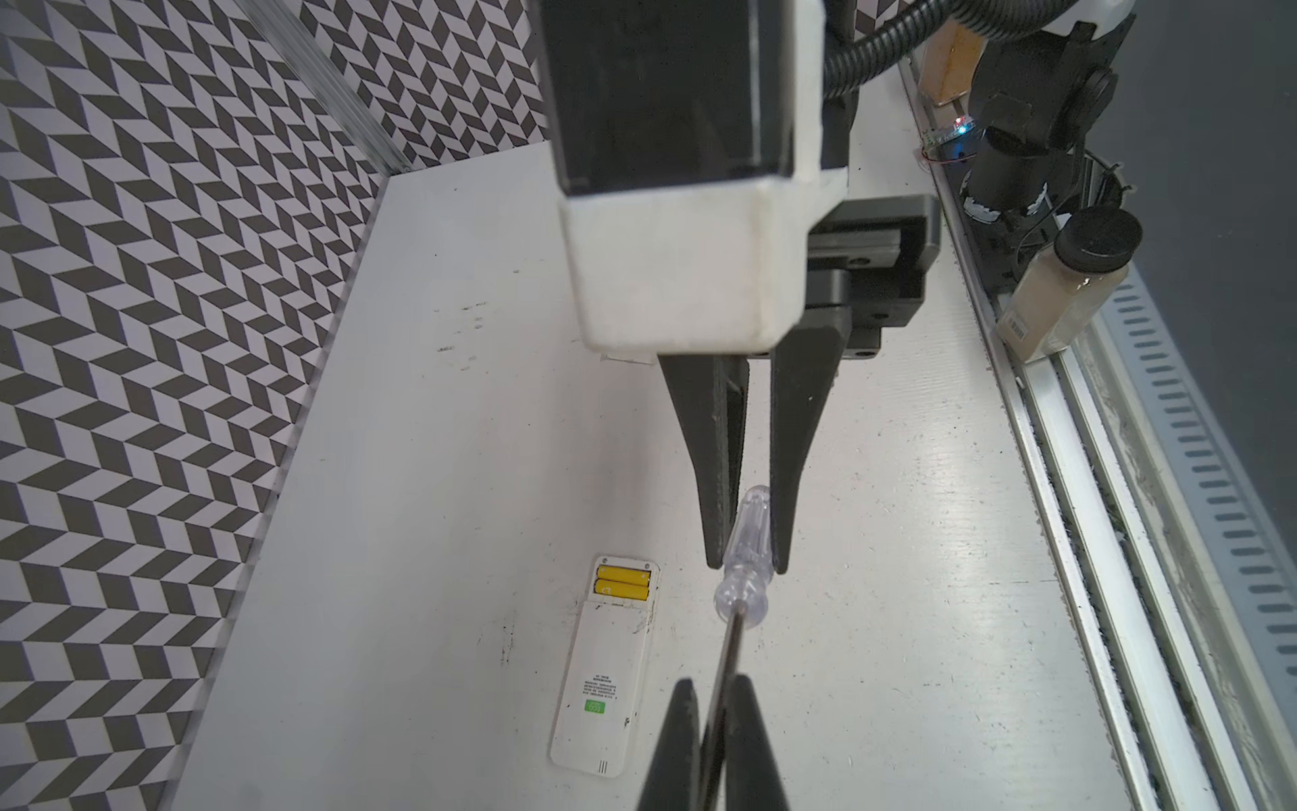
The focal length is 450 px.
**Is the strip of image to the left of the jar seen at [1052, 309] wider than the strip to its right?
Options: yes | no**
yes

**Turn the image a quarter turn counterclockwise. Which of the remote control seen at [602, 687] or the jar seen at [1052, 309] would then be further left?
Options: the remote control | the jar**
the jar

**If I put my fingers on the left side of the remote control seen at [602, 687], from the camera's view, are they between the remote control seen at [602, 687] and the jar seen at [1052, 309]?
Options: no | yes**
no

